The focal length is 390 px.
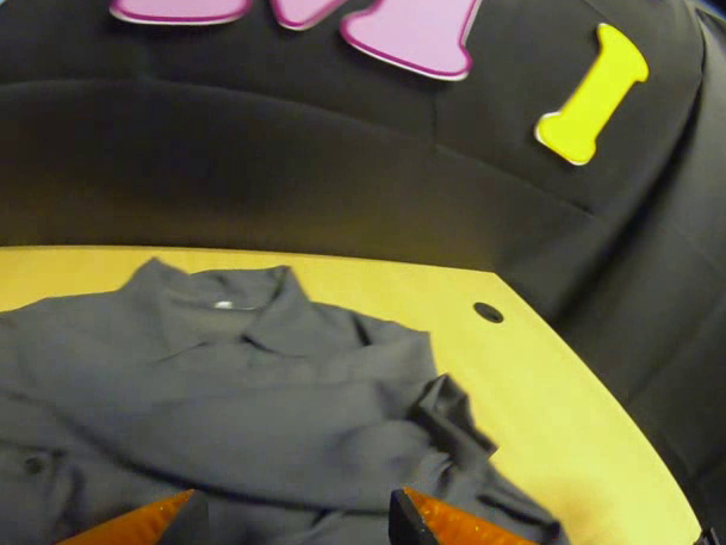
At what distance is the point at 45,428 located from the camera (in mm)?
188

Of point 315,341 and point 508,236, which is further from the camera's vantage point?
point 508,236

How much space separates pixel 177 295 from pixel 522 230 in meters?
0.540

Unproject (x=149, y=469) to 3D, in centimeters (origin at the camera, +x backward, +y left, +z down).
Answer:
(-19.7, 14.3, 15.0)

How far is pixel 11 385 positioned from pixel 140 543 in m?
0.261

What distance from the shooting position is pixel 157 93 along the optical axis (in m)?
0.291

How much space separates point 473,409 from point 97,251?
49.6cm

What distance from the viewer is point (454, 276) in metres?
0.638

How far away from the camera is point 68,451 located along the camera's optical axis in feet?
0.596

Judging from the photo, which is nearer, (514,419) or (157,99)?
(157,99)

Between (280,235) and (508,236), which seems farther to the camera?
(508,236)

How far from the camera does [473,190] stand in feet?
1.688

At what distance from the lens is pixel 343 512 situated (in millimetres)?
212

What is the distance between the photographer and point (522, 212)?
0.577m

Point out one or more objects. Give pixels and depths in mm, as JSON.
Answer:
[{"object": "garment", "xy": [244, 417], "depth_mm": 267}]

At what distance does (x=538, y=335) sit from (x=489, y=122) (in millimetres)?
366

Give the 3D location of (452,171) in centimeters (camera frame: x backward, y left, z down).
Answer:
(-47.7, -11.9, -15.2)

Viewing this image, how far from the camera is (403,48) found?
1.049 ft
